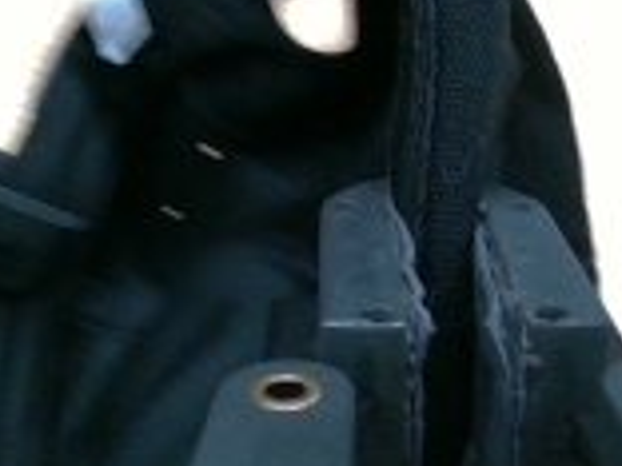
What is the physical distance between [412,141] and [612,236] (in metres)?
0.215

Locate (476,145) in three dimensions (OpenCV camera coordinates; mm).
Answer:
(19, -10, 96)

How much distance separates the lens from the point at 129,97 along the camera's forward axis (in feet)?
0.757

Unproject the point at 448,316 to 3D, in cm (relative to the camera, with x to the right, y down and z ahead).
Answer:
(1.5, 0.9, 9.2)

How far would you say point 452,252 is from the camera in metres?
0.094

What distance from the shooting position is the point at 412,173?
0.324 ft

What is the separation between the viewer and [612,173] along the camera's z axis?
0.319m

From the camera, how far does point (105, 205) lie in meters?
0.229

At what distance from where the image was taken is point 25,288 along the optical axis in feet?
0.710

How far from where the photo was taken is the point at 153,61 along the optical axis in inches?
9.01

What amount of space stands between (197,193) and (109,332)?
0.044 metres

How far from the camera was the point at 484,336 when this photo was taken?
8.6 cm

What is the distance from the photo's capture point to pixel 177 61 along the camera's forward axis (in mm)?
230

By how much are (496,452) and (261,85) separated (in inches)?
6.01

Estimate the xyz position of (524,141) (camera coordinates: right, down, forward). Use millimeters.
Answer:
(36, -15, 142)
